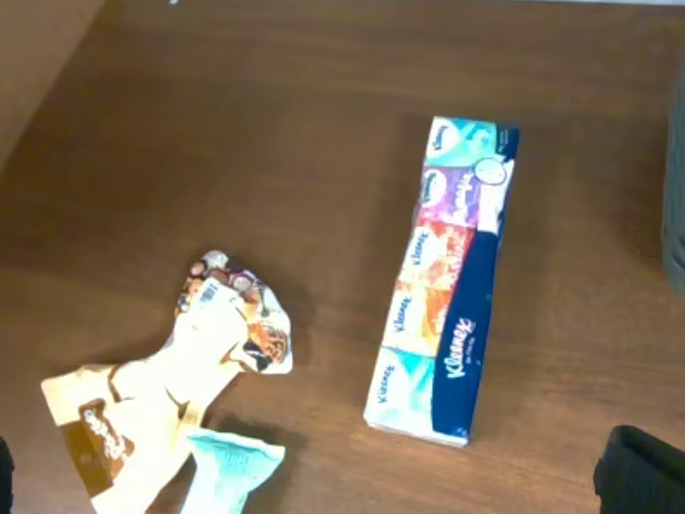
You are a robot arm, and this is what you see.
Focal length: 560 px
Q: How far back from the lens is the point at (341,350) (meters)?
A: Around 0.476 meters.
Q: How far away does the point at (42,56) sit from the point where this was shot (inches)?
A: Around 26.7 inches.
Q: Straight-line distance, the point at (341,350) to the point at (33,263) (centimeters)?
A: Around 34.7 centimeters.
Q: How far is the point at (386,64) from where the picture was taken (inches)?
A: Around 24.1 inches.
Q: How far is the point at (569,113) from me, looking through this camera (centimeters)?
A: Around 54.1 centimeters.
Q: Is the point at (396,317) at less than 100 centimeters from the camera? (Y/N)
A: Y.
